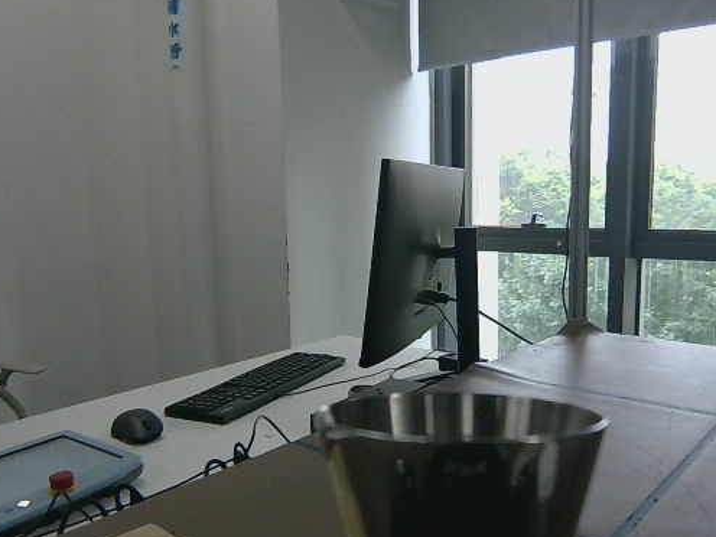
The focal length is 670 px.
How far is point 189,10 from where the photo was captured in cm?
254.6

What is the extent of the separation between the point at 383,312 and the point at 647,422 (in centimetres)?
40.7

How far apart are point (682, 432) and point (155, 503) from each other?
62.0cm

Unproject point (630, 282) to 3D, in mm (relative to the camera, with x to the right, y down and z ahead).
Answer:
(1085, 54, 2624)

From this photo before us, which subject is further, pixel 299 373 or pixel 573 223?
pixel 299 373

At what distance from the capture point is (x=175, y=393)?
4.529ft

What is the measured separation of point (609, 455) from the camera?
2.448 ft

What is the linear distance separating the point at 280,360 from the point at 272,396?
24.4 cm

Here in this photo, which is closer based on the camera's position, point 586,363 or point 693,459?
point 693,459

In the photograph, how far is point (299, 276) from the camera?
2529mm

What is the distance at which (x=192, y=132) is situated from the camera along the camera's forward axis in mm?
2598

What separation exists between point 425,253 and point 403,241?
12.1cm

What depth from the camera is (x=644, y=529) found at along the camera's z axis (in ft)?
1.904

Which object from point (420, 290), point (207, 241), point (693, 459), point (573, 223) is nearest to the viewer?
point (693, 459)

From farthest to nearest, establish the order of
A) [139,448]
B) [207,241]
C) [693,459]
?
[207,241] > [139,448] > [693,459]

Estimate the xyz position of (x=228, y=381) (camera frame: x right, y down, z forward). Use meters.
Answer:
(-0.266, 0.234, 1.395)

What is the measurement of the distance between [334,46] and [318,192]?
0.563 metres

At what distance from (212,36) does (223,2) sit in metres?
0.129

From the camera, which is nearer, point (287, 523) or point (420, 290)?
point (287, 523)

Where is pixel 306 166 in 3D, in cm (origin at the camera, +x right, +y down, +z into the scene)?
(-18.9, -37.8, 252.8)

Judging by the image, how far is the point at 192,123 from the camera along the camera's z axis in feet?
8.509

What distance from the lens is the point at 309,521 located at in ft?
2.043

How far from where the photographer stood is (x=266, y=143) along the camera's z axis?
2.480 metres
